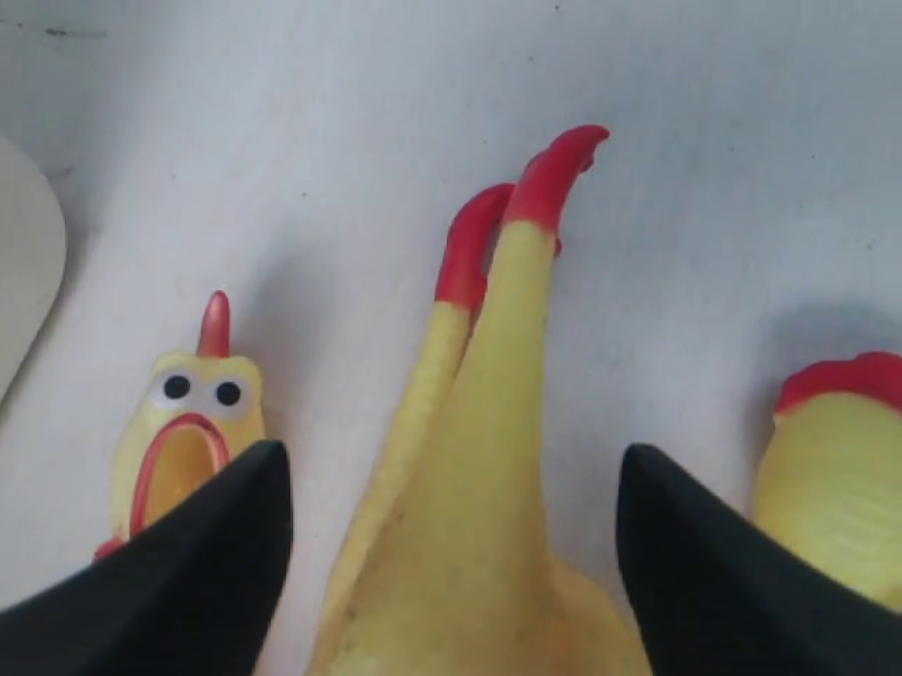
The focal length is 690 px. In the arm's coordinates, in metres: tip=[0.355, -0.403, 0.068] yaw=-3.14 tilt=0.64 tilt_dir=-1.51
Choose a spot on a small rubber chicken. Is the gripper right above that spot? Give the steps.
Small rubber chicken: at (199, 416)
Spot straight below the gripper: (465, 498)
Offset right in the picture ≈ -0.057 m
Offset up in the picture ≈ 0.016 m
Picture right, in the arm's axes = (cos(yaw), sin(yaw)) = (cos(-3.14), sin(-3.14)) = (-1.000, -0.002)
Picture up, in the arm's axes = (-sin(yaw), cos(yaw)) = (0.002, -1.000)
Move = offset right · picture right + offset up · picture up = -0.057 · (-1.000, -0.002) + 0.016 · (0.002, -1.000) = (0.057, -0.016) m
Target = tip + move = (0.355, -0.403) + (0.057, -0.016) = (0.412, -0.419) m
Distance to move = √(0.057² + (-0.016)²) = 0.059 m
Lined up (within 0.02 m)? 0.059 ≥ 0.02, so no
